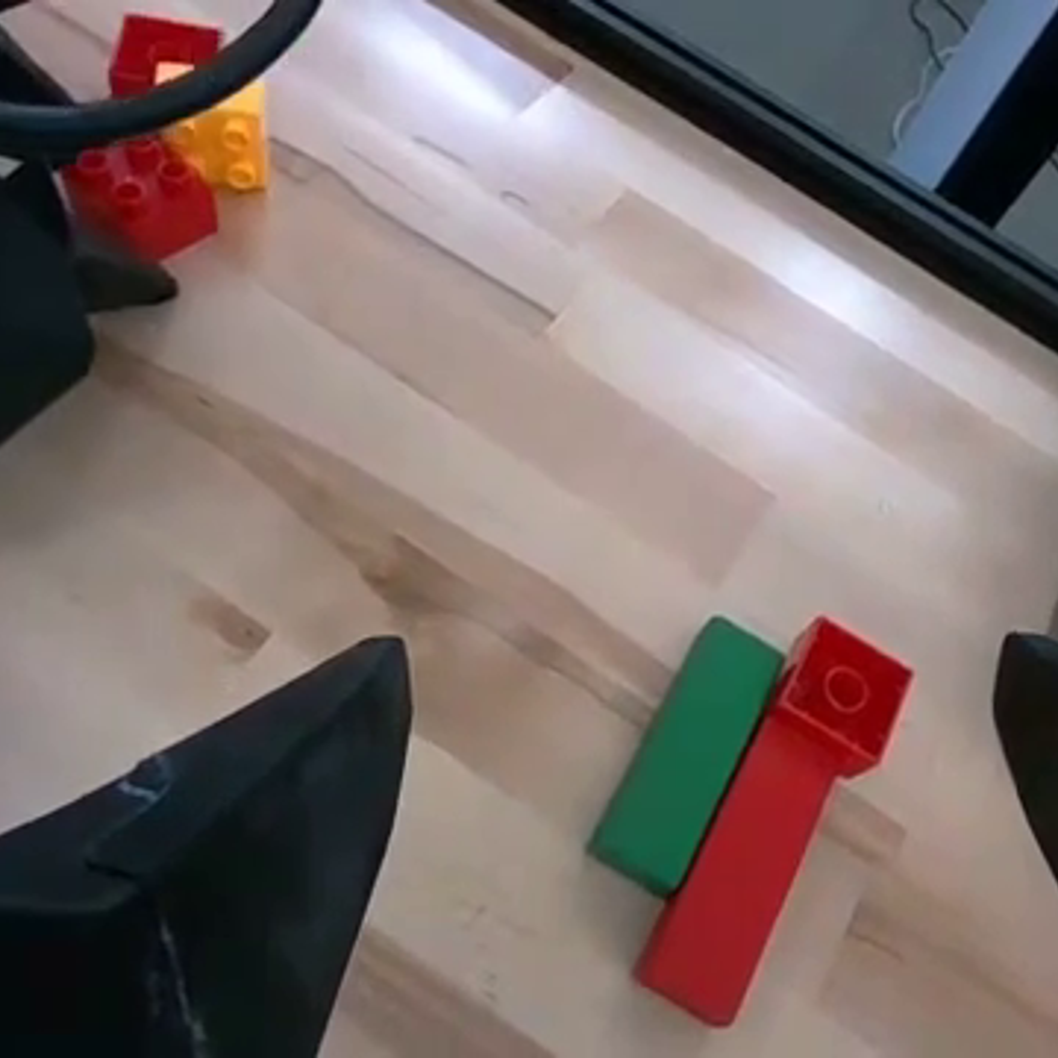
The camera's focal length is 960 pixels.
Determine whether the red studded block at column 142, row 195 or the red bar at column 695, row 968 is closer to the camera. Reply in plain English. The closer one is the red bar.
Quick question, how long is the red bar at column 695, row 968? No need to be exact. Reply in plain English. Estimated 8cm.
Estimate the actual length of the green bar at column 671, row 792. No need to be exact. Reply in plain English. Best guess, 7cm.
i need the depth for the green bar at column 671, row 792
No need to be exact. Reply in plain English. Close to 25cm.
